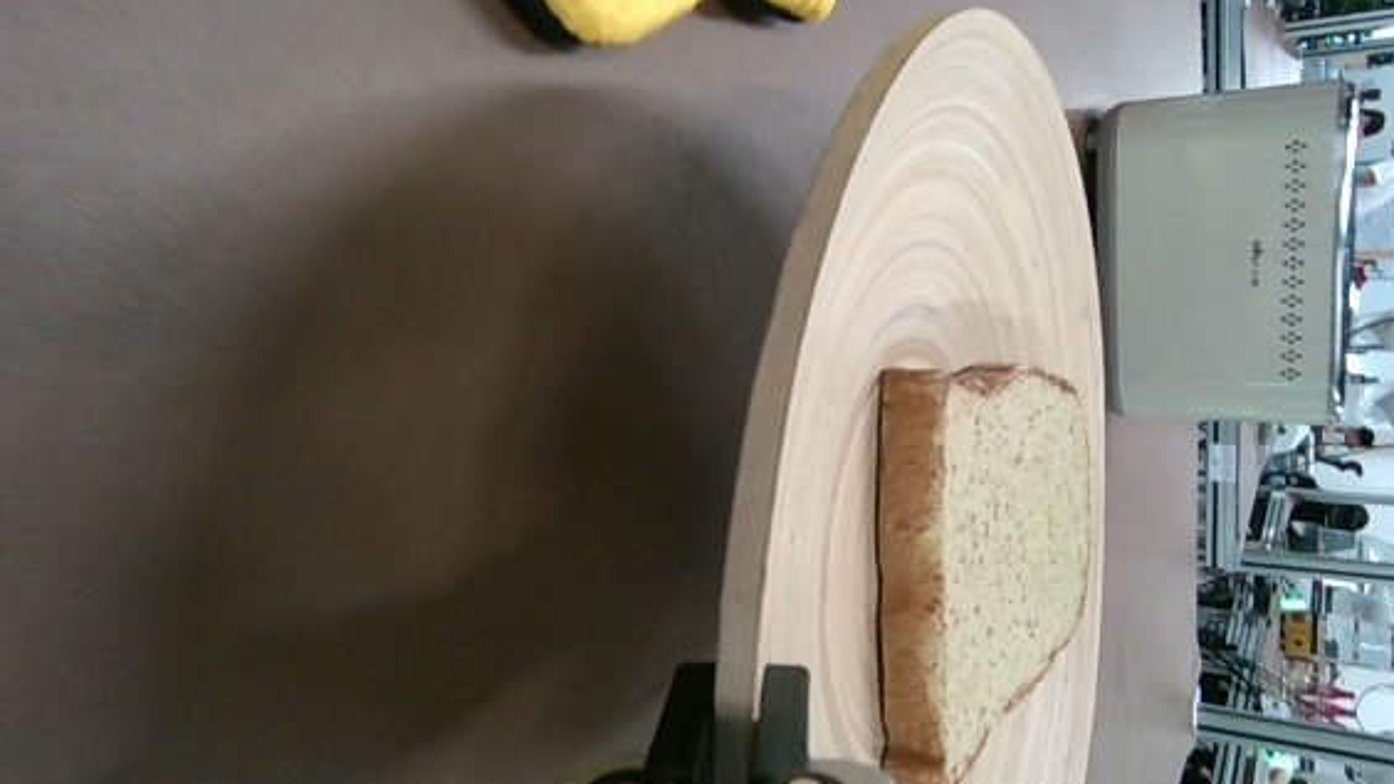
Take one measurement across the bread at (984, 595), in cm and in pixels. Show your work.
True size ≈ 11.2 cm
Edge pixels: (984, 367), (984, 745)
Apparent size = 745 − 367 = 378 px
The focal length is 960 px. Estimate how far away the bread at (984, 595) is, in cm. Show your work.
Depth = focal length × true size ÷ apparent size = 960 × 11.2 ÷ 378 = 28.4 cm
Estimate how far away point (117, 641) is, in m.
0.156
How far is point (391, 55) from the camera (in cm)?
19.8
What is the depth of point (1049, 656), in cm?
33.3
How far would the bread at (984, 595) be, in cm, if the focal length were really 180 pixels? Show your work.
Depth = focal length × true size ÷ apparent size = 180 × 11.2 ÷ 378 = 5.3 cm
